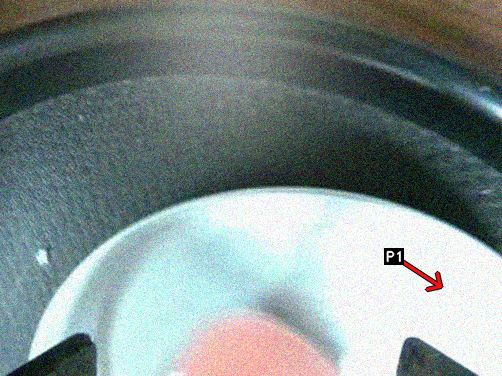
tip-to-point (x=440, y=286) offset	Right 6.1cm, then up 0.1cm, then forward 2.8cm
